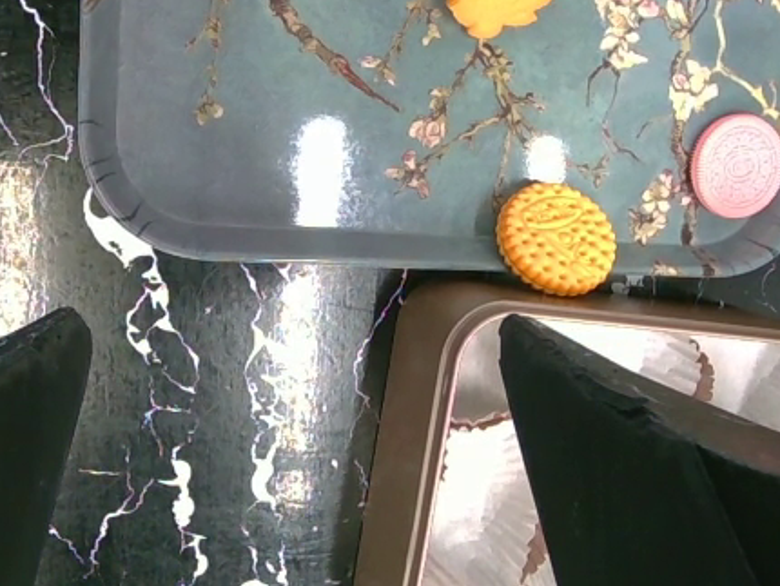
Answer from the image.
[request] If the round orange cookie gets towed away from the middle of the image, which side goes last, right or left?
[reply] left
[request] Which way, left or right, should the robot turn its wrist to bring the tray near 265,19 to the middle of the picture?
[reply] left
